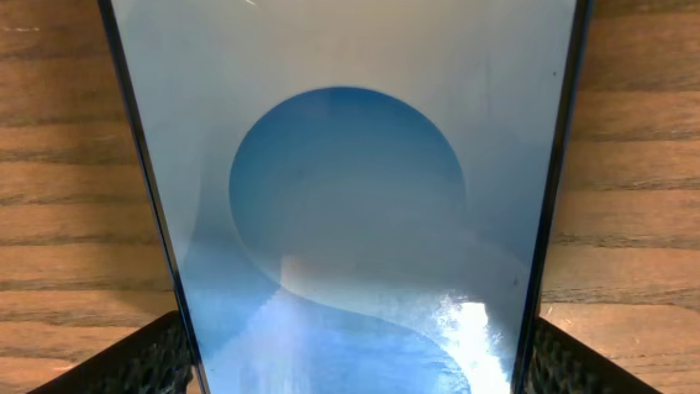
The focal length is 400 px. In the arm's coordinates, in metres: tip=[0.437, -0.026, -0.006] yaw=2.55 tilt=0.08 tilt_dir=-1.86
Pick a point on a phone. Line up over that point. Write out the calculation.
Phone: at (348, 100)
Going straight down, the gripper lands at: (355, 337)
Error right in the image ≈ -0.002 m
Error up in the image ≈ 0.055 m
Image right, in the arm's axes = (cos(yaw), sin(yaw)) = (cos(2.55), sin(2.55)) = (-0.830, 0.558)
Image up, in the arm's axes = (-sin(yaw), cos(yaw)) = (-0.558, -0.830)
Move = error right × image right + error up × image up = -0.002 × (-0.830, 0.558) + 0.055 × (-0.558, -0.830) = (-0.029, -0.047) m
Target = tip + move = (0.437, -0.026) + (-0.029, -0.047) = (0.408, -0.073) m
Length of the move = √((-0.029)² + (-0.047)²) = 0.055 m
Lined up before the move (within 0.02 m)? 0.055 ≥ 0.02, so no
